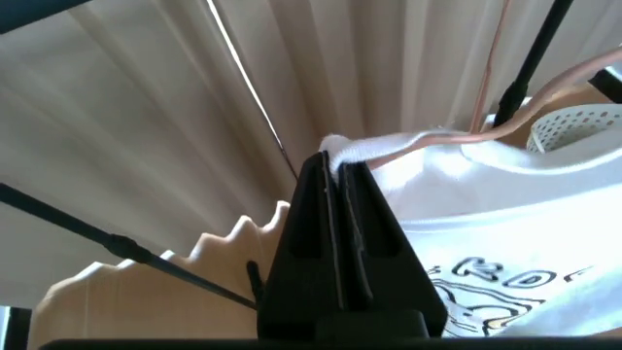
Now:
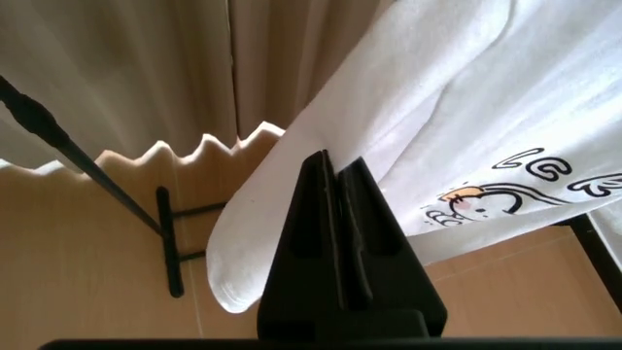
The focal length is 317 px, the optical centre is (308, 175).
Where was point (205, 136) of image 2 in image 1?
[279, 203]
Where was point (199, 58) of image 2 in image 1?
[251, 147]
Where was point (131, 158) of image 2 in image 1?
[222, 236]
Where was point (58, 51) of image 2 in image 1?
[149, 174]
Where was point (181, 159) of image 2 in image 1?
[262, 229]
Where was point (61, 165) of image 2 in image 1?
[173, 253]
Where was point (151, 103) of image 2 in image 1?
[224, 191]
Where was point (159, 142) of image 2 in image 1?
[243, 216]
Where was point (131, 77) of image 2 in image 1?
[203, 177]
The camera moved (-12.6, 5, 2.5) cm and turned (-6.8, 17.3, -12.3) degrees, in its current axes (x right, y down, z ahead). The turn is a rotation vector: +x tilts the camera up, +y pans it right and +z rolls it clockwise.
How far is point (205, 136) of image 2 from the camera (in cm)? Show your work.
In image 1: (279, 203)
Lens distortion: small
Without the rotation = (279, 203) rotated by (6.8, -17.3, 12.3) degrees = (176, 148)
Disparity in x = 176 − 205 = -29 px
Pixels from centre = 176 − 308 = -132 px
Depth = (focal length × move right − pixels from centre × move ahead) / disparity = (317 × (-12.6) − (-132) × 2.5) / (-29) = (-3994.2 − (-330)) / (-29) = -3664.2 / (-29) = 126.4 cm
